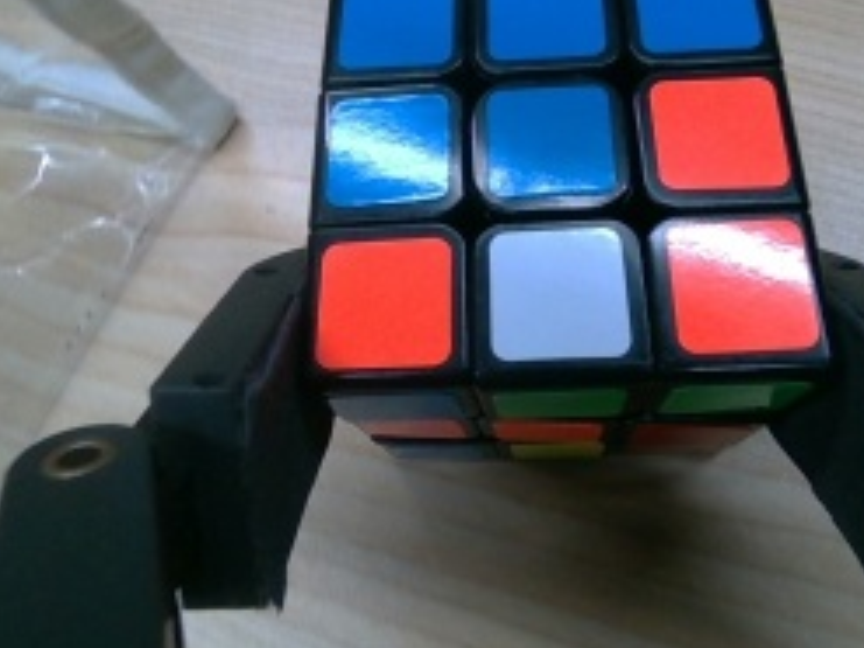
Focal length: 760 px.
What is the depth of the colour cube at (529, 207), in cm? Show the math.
Real size ≈ 5.0 cm
Endpoints: (311, 215), (807, 199)
Size in pixels = √((807 - 311)² + (215 - 199)²) = 496 px
Distance from the camera = focal length × real size / size in pixels = 760 × 5.0 / 496 = 7.7 cm
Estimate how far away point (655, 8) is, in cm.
8.5
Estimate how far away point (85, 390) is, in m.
0.14
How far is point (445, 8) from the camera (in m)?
0.09
